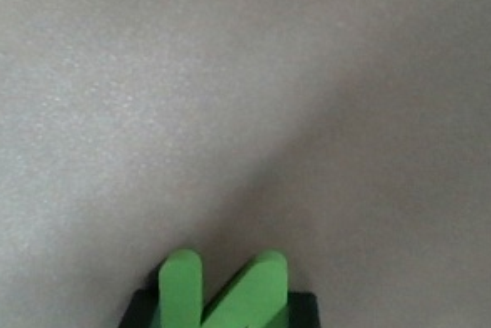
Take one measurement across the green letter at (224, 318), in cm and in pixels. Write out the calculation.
Real size ≈ 2.9 cm
Opposite edges: (161, 318), (286, 318)
Size in the image = 286 - 161 = 125 px
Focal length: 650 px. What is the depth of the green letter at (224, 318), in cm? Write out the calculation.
Depth = focal length × real size / size in the image = 650 × 2.9 / 125 = 15.1 cm
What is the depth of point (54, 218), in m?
0.15
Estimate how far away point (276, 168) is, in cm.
15.2
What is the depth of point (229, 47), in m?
0.15
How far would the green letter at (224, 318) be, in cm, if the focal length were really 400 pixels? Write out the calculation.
Depth = focal length × real size / size in the image = 400 × 2.9 / 125 = 9.3 cm
